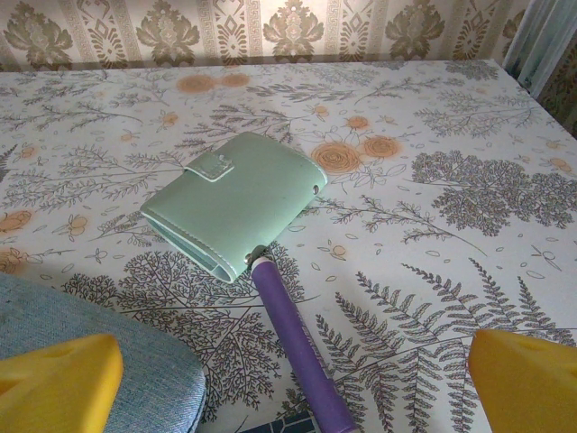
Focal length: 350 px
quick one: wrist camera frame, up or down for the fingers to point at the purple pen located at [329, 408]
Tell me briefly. Down.
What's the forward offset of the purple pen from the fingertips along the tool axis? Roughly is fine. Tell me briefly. Roughly 3 cm ahead of the tips.
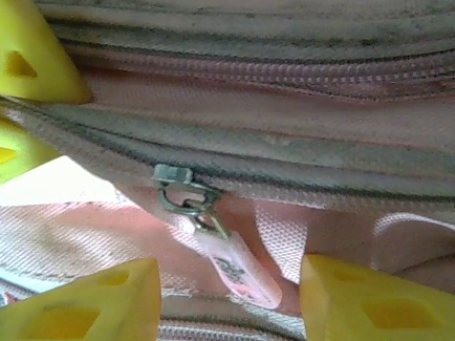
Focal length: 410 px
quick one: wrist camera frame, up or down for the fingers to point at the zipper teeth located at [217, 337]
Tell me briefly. Down.
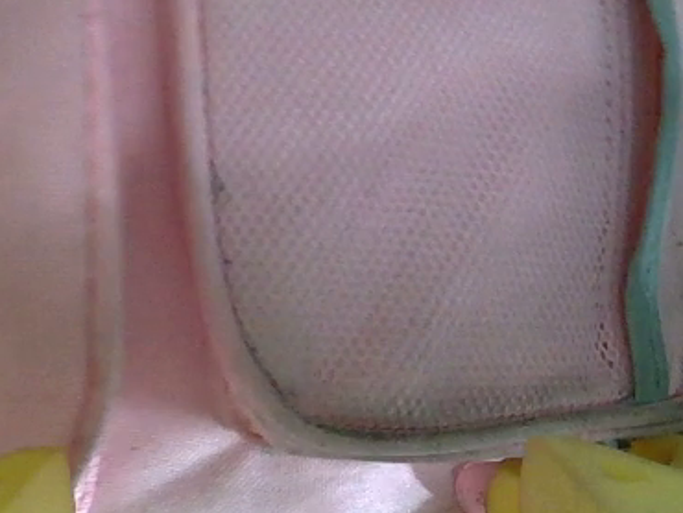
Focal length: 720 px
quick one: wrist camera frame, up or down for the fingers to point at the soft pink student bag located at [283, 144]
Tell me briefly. Up.
